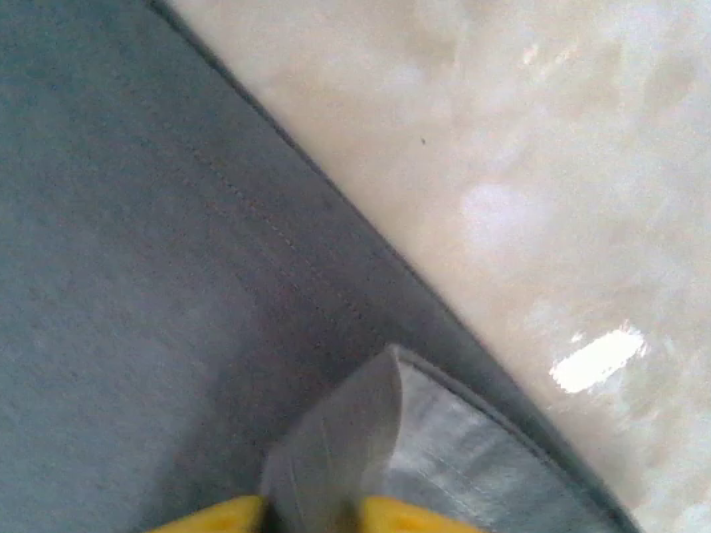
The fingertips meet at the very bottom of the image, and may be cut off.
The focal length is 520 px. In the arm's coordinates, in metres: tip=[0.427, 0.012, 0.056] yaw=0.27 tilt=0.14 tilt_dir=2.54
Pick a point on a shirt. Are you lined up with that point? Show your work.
Shirt: at (59, 266)
Spot straight below the gripper: (314, 522)
Gap right in the image: about -0.066 m
Gap up in the image: about 0.035 m
Image right, in the arm's axes = (cos(yaw), sin(yaw)) = (cos(0.27), sin(0.27)) = (0.964, 0.267)
Image up, in the arm's axes = (-sin(yaw), cos(yaw)) = (-0.267, 0.964)
Move = gap right * image right + gap up * image up = -0.066 * (0.964, 0.267) + 0.035 * (-0.267, 0.964) = (-0.073, 0.016) m
New position = tip + move = (0.427, 0.012) + (-0.073, 0.016) = (0.354, 0.028) m
Distance to move = sqrt((-0.073)^2 + 0.016^2) = 0.075 m
Lined up (within 0.02 m)? 0.075 >= 0.02, so no
